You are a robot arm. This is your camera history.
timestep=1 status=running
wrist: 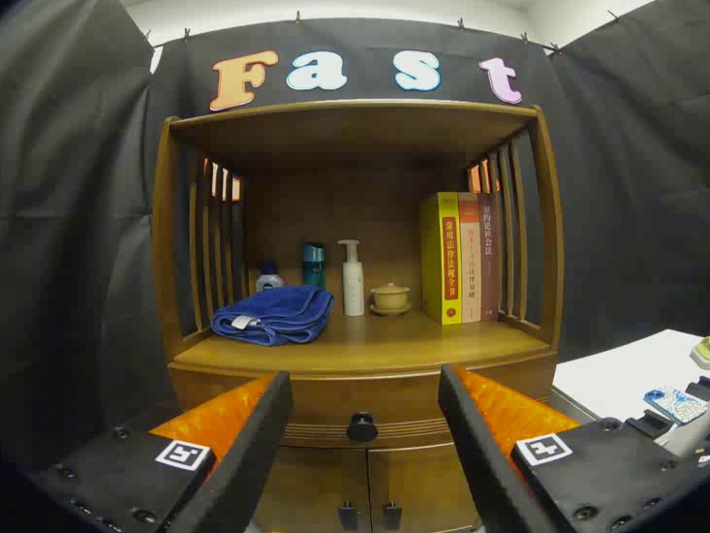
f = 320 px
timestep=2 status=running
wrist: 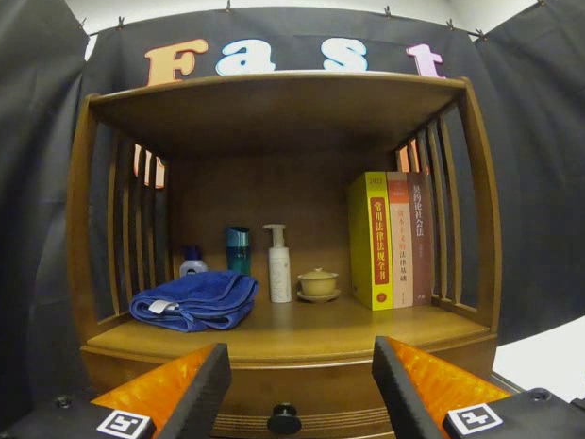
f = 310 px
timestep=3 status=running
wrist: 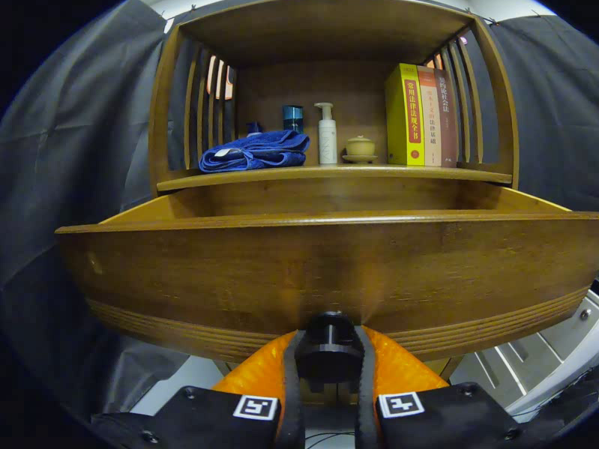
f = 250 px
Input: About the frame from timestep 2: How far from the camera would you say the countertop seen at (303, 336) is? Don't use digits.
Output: forty-one centimetres
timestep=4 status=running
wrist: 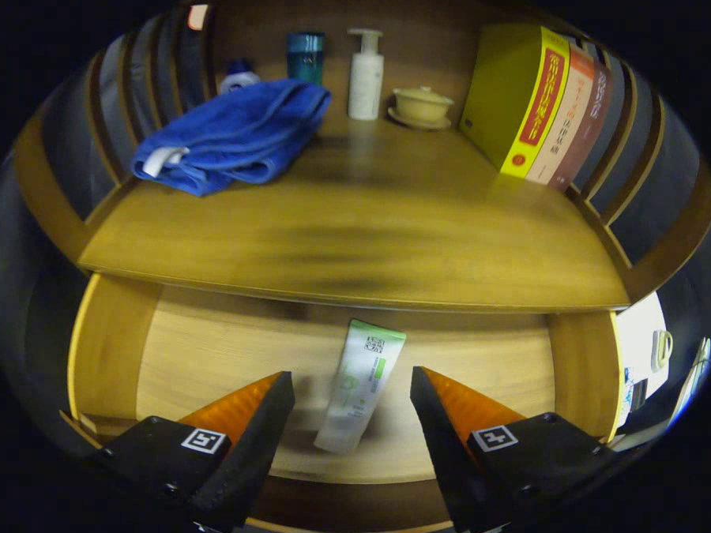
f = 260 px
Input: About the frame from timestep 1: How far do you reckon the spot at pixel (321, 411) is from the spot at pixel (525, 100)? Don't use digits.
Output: one hundred seventy-eight centimetres
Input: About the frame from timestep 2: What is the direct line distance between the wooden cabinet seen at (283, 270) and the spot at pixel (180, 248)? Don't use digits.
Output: twenty-seven centimetres
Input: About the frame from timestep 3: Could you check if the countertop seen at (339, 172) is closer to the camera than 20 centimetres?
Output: no
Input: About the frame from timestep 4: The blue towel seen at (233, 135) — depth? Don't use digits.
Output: eighteen centimetres
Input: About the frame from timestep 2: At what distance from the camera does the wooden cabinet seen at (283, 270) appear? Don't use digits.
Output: sixty-eight centimetres
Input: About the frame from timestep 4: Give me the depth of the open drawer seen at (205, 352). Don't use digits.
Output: twenty-one centimetres
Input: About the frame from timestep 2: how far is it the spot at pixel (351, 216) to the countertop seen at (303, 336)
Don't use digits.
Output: thirty-eight centimetres
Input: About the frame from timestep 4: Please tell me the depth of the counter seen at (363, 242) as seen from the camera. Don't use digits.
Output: seventeen centimetres
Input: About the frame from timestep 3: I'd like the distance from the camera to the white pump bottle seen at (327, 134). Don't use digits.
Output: sixty-two centimetres
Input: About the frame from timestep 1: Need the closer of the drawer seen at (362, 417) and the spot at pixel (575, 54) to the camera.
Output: the drawer seen at (362, 417)
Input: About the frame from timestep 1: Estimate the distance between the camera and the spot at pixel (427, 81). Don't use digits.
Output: one hundred twenty-six centimetres
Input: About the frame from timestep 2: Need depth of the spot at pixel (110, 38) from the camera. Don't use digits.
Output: one hundred thirty-two centimetres
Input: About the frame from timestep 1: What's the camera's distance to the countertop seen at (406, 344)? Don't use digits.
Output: forty-nine centimetres
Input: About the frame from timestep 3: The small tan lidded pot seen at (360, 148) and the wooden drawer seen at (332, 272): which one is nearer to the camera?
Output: the wooden drawer
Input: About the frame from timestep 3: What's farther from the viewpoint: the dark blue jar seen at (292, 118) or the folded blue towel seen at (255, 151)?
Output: the dark blue jar
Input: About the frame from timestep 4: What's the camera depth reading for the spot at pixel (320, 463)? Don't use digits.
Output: sixteen centimetres
